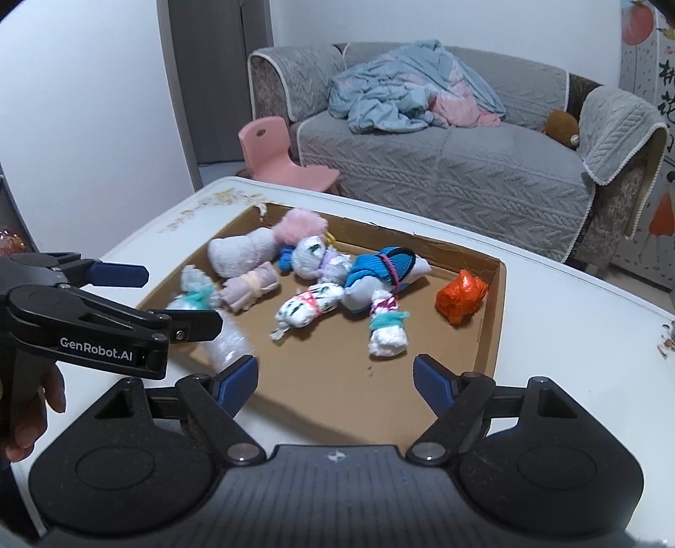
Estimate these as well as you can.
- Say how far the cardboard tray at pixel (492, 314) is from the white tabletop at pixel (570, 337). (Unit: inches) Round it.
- 5 in
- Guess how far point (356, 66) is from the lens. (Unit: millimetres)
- 1231 mm
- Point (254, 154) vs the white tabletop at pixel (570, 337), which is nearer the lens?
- the white tabletop at pixel (570, 337)
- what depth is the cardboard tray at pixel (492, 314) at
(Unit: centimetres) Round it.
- 25 cm
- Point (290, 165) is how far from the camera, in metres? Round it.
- 1.21 m
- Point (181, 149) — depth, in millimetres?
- 1294 mm
